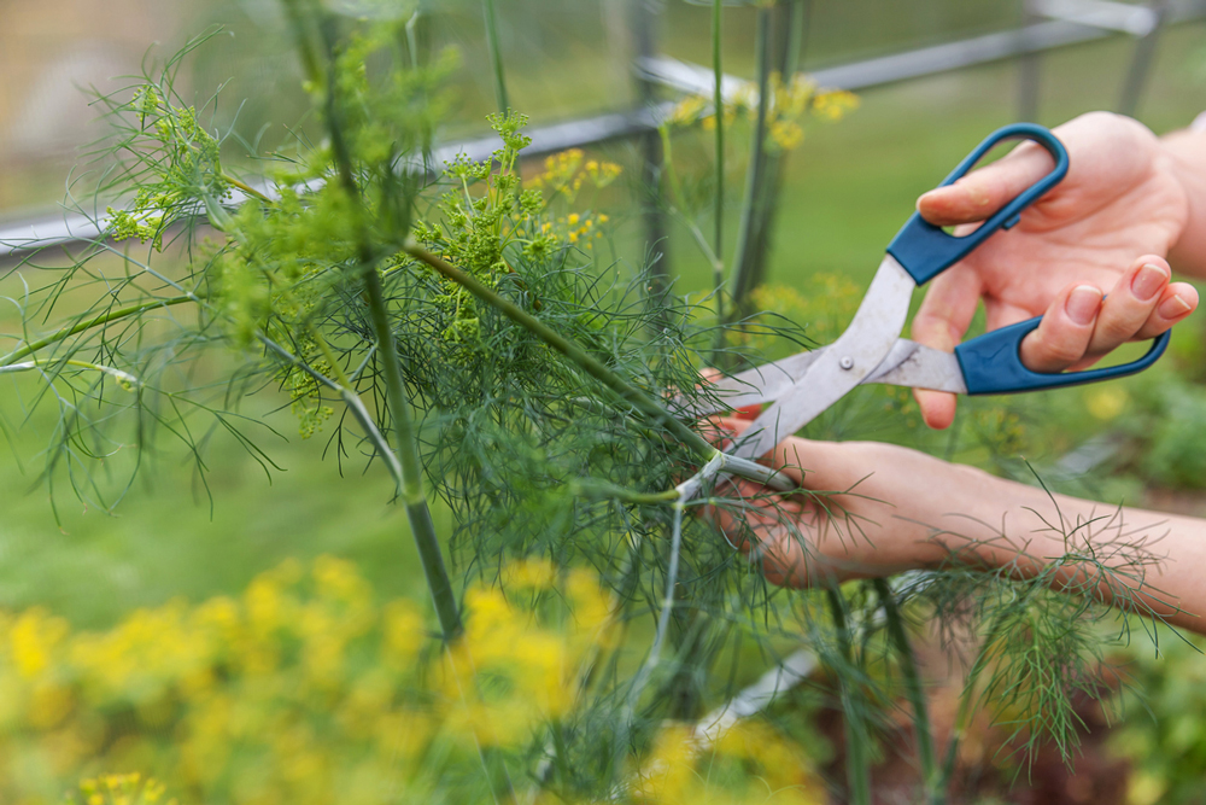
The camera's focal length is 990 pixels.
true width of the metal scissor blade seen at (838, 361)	2.0 cm
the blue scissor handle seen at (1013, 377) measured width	3.0 cm
